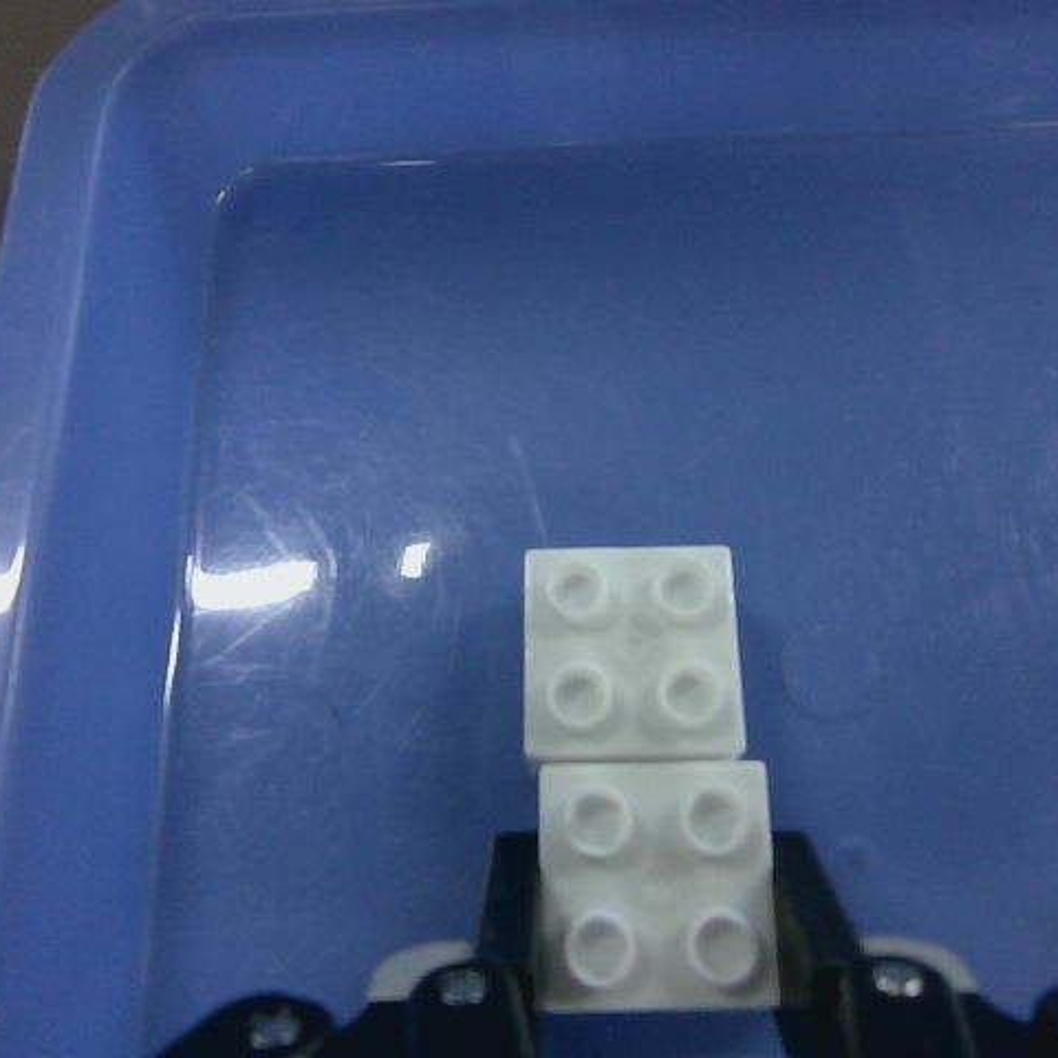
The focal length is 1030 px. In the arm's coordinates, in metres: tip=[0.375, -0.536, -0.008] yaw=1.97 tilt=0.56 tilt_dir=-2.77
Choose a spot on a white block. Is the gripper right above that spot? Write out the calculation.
White block: pixel (655, 849)
Going straight down, the gripper lands at: (650, 898)
Error right in the picture ≈ -0.001 m
Error up in the picture ≈ 0.004 m
Picture right, in the arm's axes = (cos(yaw), sin(yaw)) = (cos(1.97), sin(1.97)) = (-0.389, 0.921)
Picture up, in the arm's axes = (-sin(yaw), cos(yaw)) = (-0.921, -0.389)
Move = error right · picture right + error up · picture up = -0.001 · (-0.389, 0.921) + 0.004 · (-0.921, -0.389) = (-0.003, -0.002) m
New position = tip + move = (0.375, -0.536) + (-0.003, -0.002) = (0.372, -0.538) m
Length of the move = √((-0.003)² + (-0.002)²) = 0.004 m
Lined up (within 0.02 m)? 0.004 < 0.02, so yes
